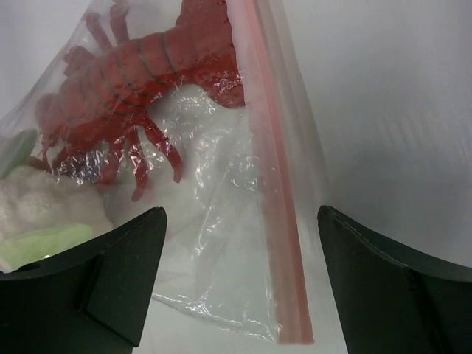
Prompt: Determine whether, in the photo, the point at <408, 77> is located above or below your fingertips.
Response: Above

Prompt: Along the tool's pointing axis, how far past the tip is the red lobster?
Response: ~7.8 cm

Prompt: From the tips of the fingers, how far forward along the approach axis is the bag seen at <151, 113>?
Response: ~7.9 cm

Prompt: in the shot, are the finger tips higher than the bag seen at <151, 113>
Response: No

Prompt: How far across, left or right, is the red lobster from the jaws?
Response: Left by 8.7 cm

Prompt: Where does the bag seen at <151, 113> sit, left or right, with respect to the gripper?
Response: Left

